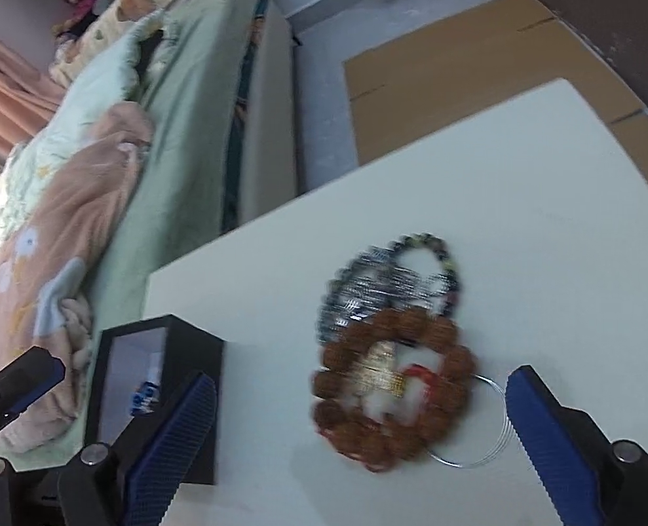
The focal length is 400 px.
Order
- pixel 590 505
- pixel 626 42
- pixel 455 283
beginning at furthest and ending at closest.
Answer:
1. pixel 626 42
2. pixel 455 283
3. pixel 590 505

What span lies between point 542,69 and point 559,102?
77.1 centimetres

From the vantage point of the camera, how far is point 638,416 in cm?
14.0

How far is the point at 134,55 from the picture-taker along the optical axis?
790 mm

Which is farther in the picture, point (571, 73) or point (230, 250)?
point (571, 73)

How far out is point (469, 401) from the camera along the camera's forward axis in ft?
0.65

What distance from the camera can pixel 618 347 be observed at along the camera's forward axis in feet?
0.53

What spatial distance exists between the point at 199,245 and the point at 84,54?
1708 mm

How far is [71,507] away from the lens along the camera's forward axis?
0.177ft

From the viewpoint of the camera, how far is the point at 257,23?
3.612 feet

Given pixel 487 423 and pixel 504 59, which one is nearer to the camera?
pixel 487 423

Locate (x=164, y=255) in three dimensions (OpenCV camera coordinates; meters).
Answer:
(-0.198, -0.009, 0.471)

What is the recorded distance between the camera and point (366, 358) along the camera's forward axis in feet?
0.78

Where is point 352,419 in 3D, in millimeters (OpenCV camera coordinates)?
(15, 87, 211)

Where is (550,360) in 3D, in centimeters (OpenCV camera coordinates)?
(11.6, 5.1, 18.1)

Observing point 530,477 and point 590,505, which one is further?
point 530,477

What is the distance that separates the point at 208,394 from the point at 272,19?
1465 millimetres

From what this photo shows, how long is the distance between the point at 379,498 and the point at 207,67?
80.1 centimetres

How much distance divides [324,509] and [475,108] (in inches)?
36.22

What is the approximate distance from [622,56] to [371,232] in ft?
2.72

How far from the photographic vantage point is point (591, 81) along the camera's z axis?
0.72 metres

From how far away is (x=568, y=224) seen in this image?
0.670 feet

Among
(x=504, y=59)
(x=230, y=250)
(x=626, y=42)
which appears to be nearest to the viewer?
(x=230, y=250)
